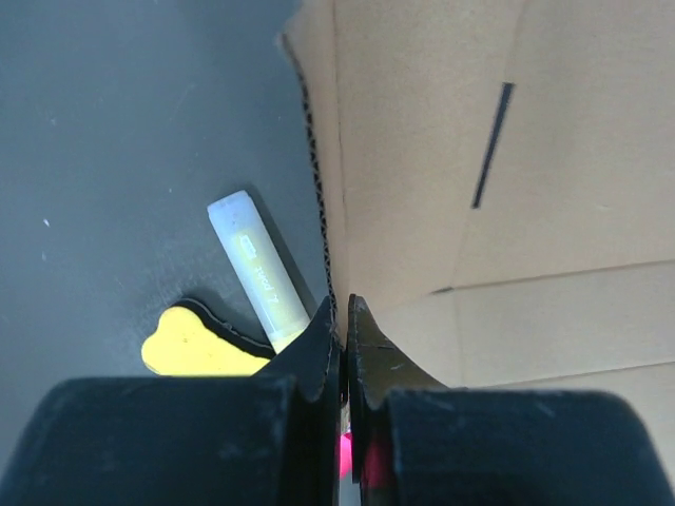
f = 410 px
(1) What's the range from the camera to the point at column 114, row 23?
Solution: 0.201 metres.
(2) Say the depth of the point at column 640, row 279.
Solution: 0.230 metres.
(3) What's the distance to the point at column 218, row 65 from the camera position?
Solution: 0.206 metres.
